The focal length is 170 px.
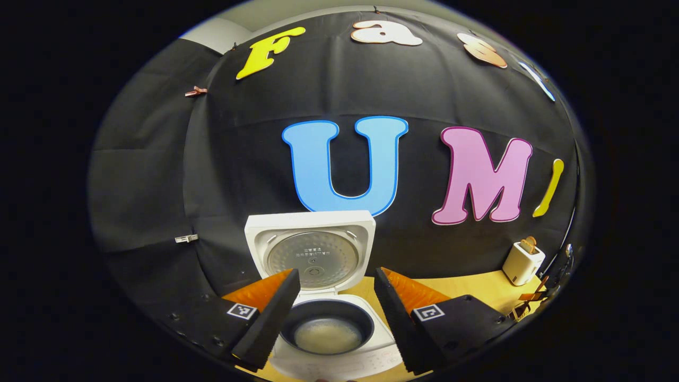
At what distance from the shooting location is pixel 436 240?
0.442 meters

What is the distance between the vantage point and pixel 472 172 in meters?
0.347

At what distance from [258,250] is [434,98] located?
0.568 meters

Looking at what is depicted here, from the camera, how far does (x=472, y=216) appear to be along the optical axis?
0.385 metres

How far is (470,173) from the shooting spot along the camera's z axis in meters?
0.350

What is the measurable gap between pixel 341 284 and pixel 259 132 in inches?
22.23

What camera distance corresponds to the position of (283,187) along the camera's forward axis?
510mm

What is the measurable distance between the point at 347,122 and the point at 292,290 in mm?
423

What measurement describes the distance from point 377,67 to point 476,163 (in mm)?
401

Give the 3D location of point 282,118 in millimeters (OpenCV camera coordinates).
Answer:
(-170, -257, 445)

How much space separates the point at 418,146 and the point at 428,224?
0.815ft

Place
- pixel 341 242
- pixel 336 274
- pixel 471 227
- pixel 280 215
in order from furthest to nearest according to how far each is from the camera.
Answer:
pixel 471 227 > pixel 336 274 > pixel 341 242 > pixel 280 215

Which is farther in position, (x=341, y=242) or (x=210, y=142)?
(x=210, y=142)

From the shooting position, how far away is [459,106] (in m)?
0.307

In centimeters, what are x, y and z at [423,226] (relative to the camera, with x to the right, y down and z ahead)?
(24.5, 10.8, 43.8)

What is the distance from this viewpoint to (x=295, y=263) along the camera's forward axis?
0.317 meters

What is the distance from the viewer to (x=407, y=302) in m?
0.080

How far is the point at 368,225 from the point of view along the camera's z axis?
0.313 meters

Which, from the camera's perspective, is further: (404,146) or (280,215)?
(404,146)

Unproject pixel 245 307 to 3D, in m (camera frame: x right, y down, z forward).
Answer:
(-0.054, 0.075, 0.065)

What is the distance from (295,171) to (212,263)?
23.42 inches

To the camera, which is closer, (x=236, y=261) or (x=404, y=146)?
(x=404, y=146)

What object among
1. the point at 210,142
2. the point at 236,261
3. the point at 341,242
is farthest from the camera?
the point at 236,261
